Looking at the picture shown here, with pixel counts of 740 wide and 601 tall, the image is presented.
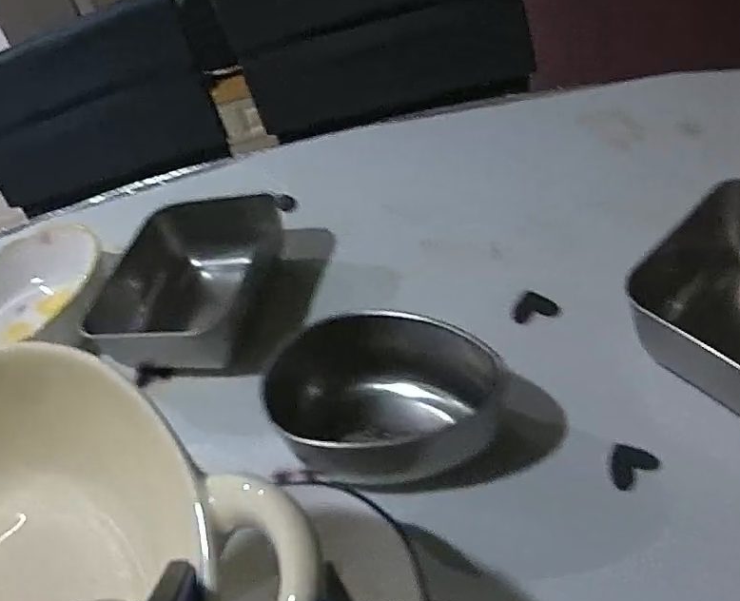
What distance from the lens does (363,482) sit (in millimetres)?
322

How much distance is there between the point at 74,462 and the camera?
0.191 meters

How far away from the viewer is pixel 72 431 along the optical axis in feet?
0.615

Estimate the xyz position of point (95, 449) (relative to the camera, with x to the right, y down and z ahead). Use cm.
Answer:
(-7.6, 4.1, 18.5)

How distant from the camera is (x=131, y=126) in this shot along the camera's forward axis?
967mm

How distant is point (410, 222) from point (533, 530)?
0.809ft

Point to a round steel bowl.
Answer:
(381, 388)

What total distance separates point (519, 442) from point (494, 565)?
0.217 ft

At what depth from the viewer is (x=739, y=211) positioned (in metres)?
0.371

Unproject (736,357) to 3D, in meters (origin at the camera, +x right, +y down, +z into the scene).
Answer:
(0.193, 0.022, 0.337)

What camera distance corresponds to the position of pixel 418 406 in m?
0.359

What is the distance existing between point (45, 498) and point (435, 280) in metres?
0.288

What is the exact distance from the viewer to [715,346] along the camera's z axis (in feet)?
1.130

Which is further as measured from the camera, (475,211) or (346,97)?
(346,97)

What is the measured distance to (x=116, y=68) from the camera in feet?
2.977

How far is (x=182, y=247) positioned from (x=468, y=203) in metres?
0.206

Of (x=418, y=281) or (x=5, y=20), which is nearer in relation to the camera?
(x=418, y=281)

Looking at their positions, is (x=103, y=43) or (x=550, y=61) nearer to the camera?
(x=103, y=43)
